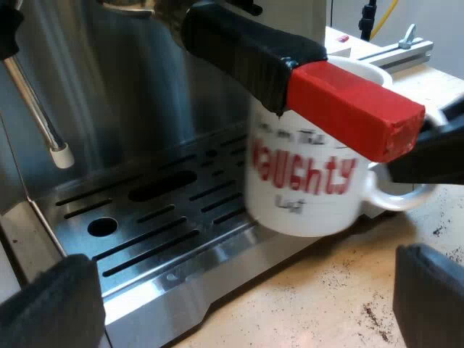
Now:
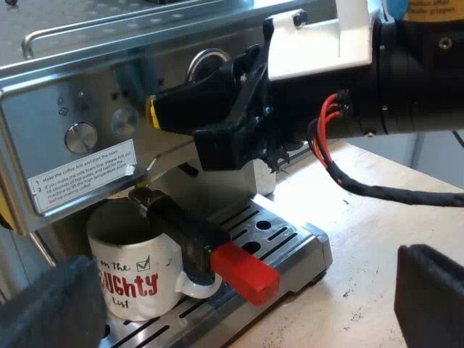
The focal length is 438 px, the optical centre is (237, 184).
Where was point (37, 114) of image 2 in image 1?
out of view
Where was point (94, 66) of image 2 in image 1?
out of view
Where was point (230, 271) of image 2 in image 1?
[329, 98]
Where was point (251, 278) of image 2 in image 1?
[371, 107]
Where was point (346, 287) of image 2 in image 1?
[437, 223]
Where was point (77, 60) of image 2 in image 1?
out of view
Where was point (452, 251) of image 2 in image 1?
out of view
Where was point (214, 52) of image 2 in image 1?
out of view
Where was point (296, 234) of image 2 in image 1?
hidden
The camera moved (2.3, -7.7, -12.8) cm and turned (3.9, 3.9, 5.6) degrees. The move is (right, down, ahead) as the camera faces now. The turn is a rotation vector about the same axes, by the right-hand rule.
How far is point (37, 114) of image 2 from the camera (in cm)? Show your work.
Same point in image 1: out of view, so can't triangulate
Depth ≈ 23.8 cm
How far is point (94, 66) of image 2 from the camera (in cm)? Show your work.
Same point in image 1: out of view, so can't triangulate
Depth ≈ 25.2 cm
